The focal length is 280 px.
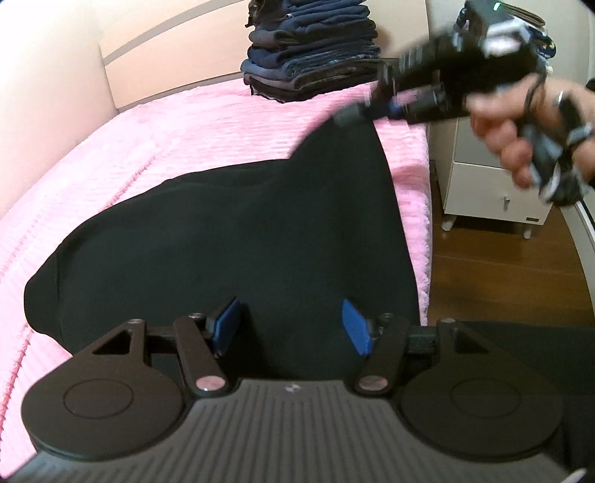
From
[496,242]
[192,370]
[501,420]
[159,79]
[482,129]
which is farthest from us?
[159,79]

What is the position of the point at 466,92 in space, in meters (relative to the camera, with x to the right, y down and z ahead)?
(0.130, -0.116, 0.156)

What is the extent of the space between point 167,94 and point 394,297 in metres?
1.520

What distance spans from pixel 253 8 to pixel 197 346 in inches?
35.47

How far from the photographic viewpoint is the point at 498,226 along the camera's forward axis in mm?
917

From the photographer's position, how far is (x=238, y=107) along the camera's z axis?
66.4 cm

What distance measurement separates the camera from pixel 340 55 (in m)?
0.598

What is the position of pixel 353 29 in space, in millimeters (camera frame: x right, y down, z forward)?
(165, -587, 575)

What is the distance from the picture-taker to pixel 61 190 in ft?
1.957

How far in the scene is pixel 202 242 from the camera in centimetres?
20.4

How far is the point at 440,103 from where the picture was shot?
0.179m

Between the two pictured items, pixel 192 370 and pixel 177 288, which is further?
pixel 177 288

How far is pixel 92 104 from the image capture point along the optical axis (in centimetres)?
119.0

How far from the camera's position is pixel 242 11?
800 millimetres

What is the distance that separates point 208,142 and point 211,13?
2.775ft

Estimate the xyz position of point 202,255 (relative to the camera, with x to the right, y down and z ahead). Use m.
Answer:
(-0.066, 0.005, 0.199)

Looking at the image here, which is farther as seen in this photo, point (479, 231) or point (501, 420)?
point (479, 231)

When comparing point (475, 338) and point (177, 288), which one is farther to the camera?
point (177, 288)

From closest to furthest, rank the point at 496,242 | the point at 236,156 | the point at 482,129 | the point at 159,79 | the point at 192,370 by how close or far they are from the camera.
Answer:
1. the point at 192,370
2. the point at 482,129
3. the point at 236,156
4. the point at 496,242
5. the point at 159,79

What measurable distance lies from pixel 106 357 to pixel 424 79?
24.5cm

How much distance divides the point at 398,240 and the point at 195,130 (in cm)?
58.1

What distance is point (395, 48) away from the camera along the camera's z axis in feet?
2.477

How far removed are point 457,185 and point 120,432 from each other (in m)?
0.987
